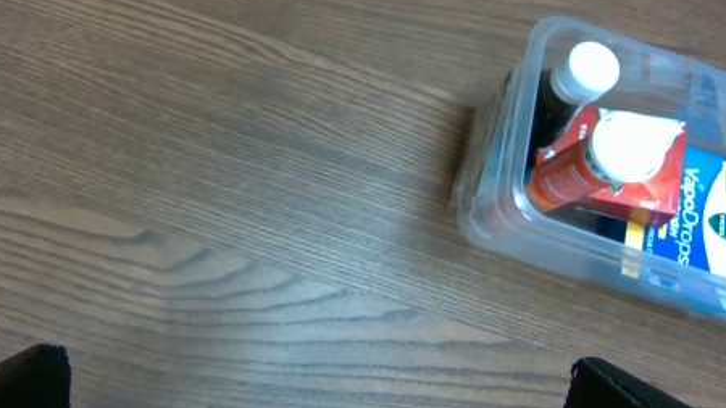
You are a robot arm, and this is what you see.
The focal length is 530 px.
What's the range from the camera to point (671, 392), in inches? Leave out the unit. 15.1
Measure the straight-line distance from point (29, 276) to point (170, 297). Give it in inches. Leave out the unit. 3.3
Looking at this photo, would you say point (554, 295) is nearer to the camera than point (573, 83)? Answer yes or no. no
Give the 3D distance separating point (631, 278) and point (554, 295). Give it in inches. Leave out the unit. 2.1
Between point (671, 392) and point (573, 83), how far is it, in inches? Leave out the unit. 9.4
How far off is point (29, 276) from whoever took this picture, in inches? Leave out the unit. 11.7
